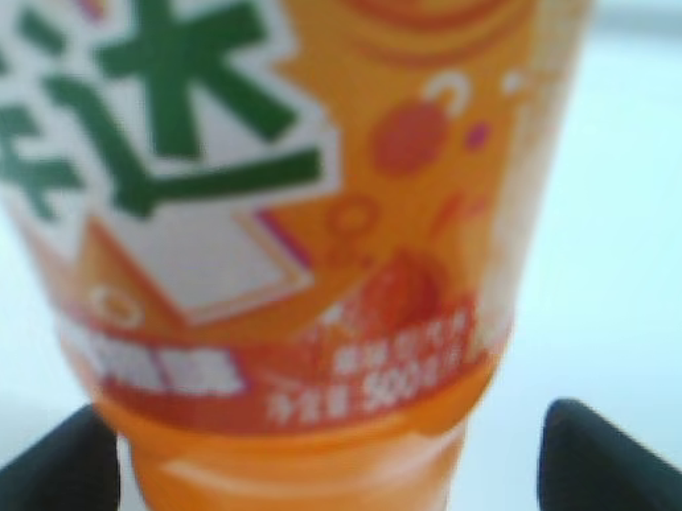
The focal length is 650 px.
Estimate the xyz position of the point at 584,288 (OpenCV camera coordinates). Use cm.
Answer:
(8.4, 1.1, 22.9)

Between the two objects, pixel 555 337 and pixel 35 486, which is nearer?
pixel 35 486

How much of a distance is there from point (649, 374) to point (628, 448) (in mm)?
113

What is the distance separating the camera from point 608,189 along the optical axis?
0.27 metres

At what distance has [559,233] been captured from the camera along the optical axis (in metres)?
0.25

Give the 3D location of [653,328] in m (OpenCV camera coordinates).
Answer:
(0.101, 0.024, 0.216)

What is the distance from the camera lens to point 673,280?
233 millimetres

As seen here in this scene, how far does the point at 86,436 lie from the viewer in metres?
0.10

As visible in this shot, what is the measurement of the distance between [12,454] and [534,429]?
0.14m

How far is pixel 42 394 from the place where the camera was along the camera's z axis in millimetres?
194

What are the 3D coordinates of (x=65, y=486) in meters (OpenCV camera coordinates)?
(-0.041, 0.034, 0.095)

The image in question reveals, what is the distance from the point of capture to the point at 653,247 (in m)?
0.24

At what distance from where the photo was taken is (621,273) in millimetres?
235

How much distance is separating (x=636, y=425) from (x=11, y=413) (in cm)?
17.9

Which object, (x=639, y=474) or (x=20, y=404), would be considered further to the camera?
(x=20, y=404)

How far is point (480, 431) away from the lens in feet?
0.60

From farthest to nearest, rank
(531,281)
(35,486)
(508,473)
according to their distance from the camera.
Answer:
(531,281) > (508,473) > (35,486)

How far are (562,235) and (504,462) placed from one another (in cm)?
10.4

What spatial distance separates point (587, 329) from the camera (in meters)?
0.21

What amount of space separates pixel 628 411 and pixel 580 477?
99mm

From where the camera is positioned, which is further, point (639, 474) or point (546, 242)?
point (546, 242)

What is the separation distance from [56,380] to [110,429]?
0.326 ft

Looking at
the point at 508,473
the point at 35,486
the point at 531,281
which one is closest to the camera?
the point at 35,486
